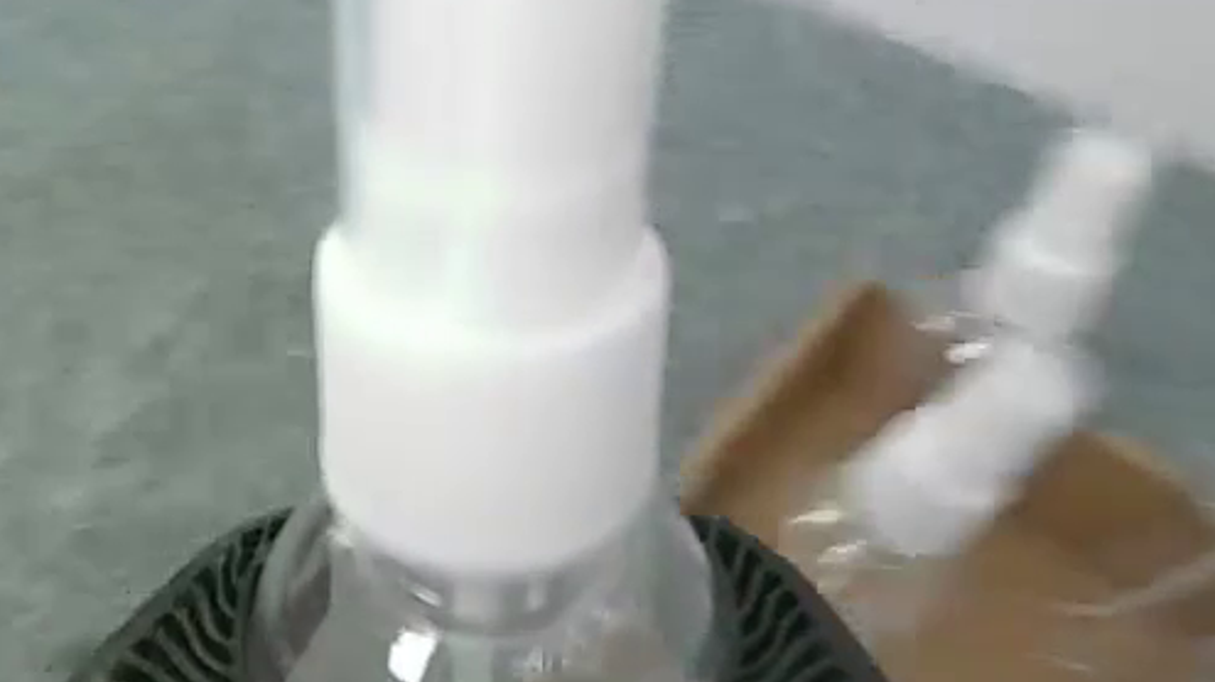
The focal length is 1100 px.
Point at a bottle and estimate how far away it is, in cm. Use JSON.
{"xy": [884, 533], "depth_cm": 21.0}
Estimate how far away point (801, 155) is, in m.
0.413
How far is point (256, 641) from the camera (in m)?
0.100
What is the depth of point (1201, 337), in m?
0.378
